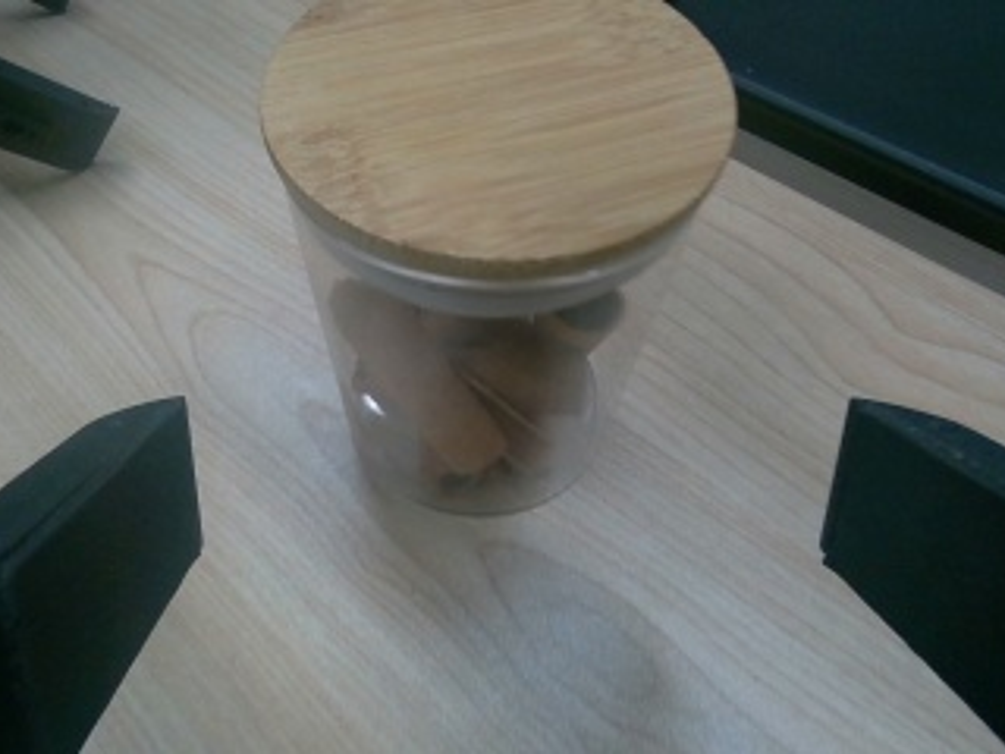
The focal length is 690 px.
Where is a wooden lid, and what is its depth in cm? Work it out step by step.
Pixel: (497, 133)
Edges: (268, 139), (730, 139)
Apparent size = 730 - 268 = 462 px
True size ≈ 6.2 cm
Distance from the camera = focal length * true size / apparent size = 690 * 6.2 / 462 = 9.3 cm
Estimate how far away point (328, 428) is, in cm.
16.7
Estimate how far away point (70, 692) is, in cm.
6.3
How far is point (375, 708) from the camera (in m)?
0.134
